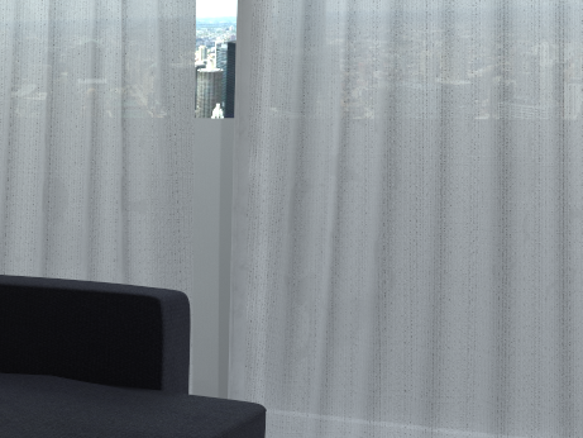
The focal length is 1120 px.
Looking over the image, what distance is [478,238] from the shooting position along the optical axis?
2.92 meters

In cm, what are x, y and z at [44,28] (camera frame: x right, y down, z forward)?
(-75, -58, 332)

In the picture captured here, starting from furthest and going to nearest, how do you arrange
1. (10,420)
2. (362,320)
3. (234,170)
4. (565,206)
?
(234,170) → (362,320) → (565,206) → (10,420)

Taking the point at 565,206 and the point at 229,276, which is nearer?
the point at 565,206

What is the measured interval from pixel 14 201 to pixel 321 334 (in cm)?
101

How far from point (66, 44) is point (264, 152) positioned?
709 mm

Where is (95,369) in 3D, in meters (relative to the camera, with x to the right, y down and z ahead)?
(-0.44, 0.34, 2.53)

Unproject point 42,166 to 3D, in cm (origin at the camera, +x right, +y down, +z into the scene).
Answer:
(-75, -15, 331)

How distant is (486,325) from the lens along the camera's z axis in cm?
289

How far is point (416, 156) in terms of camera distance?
2.94m

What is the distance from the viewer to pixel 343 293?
9.79 feet

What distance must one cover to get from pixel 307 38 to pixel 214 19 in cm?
42

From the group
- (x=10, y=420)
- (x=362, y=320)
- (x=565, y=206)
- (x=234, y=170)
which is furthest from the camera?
(x=234, y=170)

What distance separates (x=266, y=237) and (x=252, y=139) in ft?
0.87

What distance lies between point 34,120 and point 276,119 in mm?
788

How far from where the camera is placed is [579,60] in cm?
283

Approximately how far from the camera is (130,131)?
10.4ft

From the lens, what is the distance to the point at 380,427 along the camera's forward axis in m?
2.95

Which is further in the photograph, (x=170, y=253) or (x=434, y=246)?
(x=170, y=253)

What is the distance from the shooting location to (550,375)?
2852 mm

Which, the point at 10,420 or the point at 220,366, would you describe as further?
the point at 220,366

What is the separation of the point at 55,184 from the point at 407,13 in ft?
3.72

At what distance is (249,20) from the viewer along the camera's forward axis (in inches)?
125
